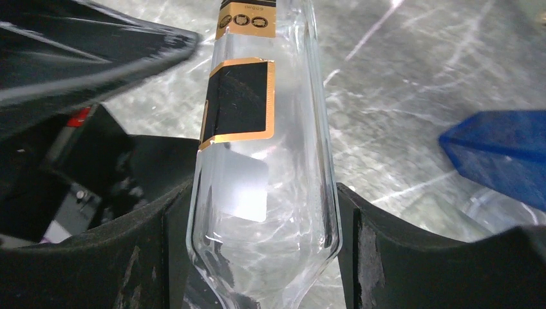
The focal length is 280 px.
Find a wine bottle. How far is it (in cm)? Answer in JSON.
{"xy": [261, 161], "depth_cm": 12.5}
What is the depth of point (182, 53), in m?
0.114
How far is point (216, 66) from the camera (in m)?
0.154
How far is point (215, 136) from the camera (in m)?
0.130
